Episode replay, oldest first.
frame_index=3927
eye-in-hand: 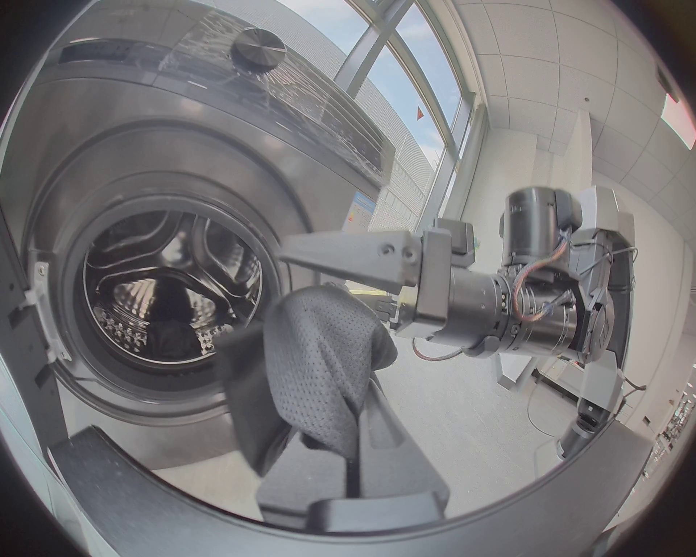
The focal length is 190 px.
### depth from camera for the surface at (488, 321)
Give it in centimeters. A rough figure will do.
~10 centimetres

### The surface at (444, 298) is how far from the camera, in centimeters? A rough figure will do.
~8 centimetres

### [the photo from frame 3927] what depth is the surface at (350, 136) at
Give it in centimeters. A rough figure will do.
~24 centimetres

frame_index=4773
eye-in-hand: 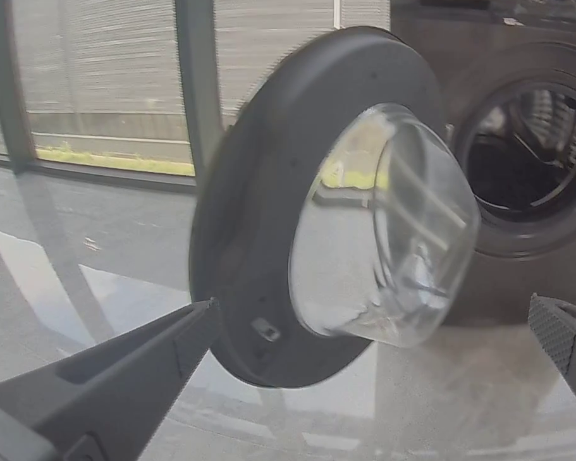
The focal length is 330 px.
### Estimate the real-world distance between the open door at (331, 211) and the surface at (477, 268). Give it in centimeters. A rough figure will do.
~52 centimetres

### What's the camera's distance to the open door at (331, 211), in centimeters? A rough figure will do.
~31 centimetres

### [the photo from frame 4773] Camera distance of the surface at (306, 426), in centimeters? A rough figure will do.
~66 centimetres

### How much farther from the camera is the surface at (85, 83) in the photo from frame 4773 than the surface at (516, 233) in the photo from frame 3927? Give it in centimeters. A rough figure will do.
143 centimetres

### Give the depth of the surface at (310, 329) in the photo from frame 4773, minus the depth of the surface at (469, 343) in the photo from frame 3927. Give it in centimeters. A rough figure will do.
26 centimetres

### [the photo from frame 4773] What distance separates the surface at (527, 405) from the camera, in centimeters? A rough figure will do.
~57 centimetres

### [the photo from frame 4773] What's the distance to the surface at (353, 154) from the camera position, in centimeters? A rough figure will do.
~31 centimetres

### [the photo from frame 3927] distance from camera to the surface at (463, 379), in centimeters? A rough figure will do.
~120 centimetres

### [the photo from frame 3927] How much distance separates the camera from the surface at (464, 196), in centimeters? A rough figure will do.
~185 centimetres

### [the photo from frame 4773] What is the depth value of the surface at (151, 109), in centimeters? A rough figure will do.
~149 centimetres

